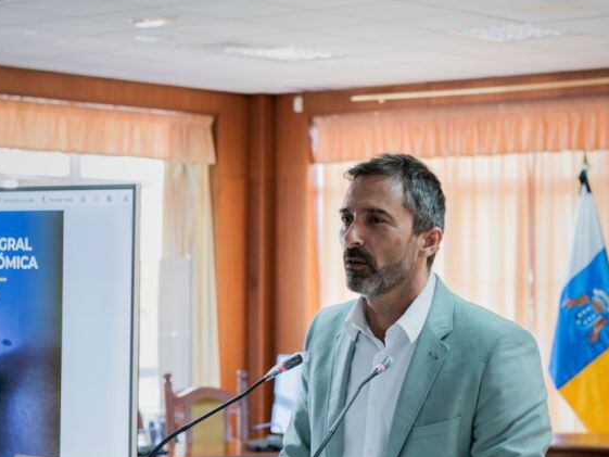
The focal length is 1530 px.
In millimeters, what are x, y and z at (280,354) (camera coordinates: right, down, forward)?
(-208, 1097, 13283)

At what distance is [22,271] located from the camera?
3403 millimetres

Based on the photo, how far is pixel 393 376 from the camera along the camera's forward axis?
9.91 feet

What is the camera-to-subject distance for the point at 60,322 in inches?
132

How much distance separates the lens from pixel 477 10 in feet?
28.9

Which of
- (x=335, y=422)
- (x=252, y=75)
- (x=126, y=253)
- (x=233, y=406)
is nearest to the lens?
(x=335, y=422)

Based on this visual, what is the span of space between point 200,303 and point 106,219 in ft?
31.0

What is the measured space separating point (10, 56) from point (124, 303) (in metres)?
7.93

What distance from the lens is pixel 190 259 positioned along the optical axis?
12698 mm

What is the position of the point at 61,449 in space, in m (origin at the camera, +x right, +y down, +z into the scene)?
(-0.53, 0.48, 3.32)

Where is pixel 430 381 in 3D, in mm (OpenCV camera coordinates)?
(242, 294, 2926)

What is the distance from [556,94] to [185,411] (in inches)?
154

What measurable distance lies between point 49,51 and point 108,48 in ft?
1.51

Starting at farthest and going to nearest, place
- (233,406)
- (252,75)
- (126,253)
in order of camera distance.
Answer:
1. (252,75)
2. (233,406)
3. (126,253)

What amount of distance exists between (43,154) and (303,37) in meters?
2.93

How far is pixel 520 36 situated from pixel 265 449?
3.32 meters

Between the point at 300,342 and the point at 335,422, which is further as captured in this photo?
the point at 300,342

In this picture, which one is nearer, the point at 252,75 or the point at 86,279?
the point at 86,279

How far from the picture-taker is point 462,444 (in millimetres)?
2886

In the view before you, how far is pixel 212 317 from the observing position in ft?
42.1

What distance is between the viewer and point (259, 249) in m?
13.2

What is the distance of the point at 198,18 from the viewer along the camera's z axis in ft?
30.2

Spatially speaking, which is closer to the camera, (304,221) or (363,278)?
(363,278)
